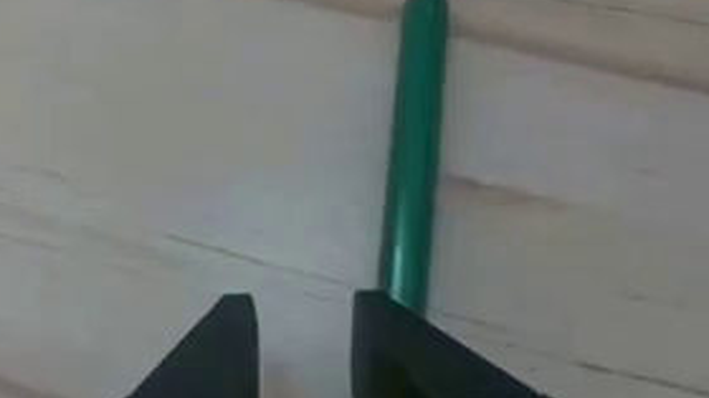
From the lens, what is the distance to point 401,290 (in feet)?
0.41

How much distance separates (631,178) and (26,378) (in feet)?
0.32

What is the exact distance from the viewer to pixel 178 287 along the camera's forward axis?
128 mm

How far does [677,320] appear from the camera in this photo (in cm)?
12.3

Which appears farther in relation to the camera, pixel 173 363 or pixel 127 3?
pixel 127 3

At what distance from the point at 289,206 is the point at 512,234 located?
3.4 centimetres

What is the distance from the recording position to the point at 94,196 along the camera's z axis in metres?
0.13

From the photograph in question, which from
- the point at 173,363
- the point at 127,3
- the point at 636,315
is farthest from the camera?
the point at 127,3

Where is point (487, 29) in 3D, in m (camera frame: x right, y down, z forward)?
(0.021, -0.028, 0.140)

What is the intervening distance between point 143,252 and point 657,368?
7.7 cm

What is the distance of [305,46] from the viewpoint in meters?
0.14

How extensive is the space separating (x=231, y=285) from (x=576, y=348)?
0.05m

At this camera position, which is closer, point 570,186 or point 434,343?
point 434,343

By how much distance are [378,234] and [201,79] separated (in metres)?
0.04

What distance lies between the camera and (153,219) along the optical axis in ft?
0.43

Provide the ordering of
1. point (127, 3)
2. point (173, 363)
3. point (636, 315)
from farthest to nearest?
point (127, 3) > point (636, 315) > point (173, 363)

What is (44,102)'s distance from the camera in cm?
14.0

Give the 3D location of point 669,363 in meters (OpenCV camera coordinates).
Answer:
(0.042, 0.022, 0.121)

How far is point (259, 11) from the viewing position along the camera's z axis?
5.68 inches

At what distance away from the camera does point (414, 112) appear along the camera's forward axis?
0.13 meters

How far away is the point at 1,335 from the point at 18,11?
0.06 m

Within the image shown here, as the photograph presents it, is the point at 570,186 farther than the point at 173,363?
Yes

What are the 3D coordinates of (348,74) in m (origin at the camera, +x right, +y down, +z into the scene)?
(-0.002, -0.021, 0.139)
